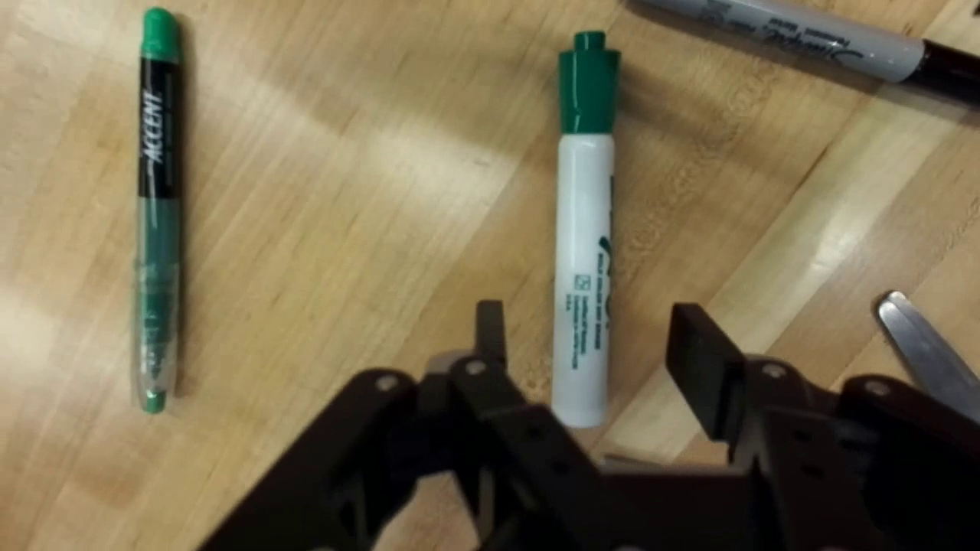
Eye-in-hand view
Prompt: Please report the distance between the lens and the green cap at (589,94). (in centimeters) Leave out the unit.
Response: 16.4

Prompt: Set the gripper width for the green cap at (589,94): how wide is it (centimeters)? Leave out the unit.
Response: 1.7

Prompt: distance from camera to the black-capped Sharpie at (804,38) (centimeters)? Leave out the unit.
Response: 16.4

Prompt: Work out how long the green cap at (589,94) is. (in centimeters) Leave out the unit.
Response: 2.8

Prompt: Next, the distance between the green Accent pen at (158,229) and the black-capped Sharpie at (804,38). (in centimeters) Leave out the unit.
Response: 20.9

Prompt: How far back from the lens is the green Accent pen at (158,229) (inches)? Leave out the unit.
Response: 7.3

